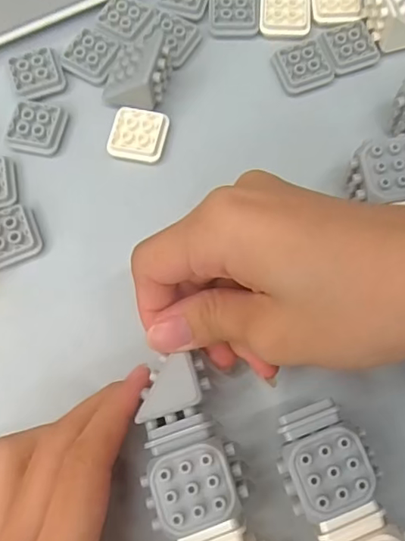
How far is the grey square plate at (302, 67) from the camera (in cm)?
27.3
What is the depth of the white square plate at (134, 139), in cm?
26.3
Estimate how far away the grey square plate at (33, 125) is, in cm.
26.2
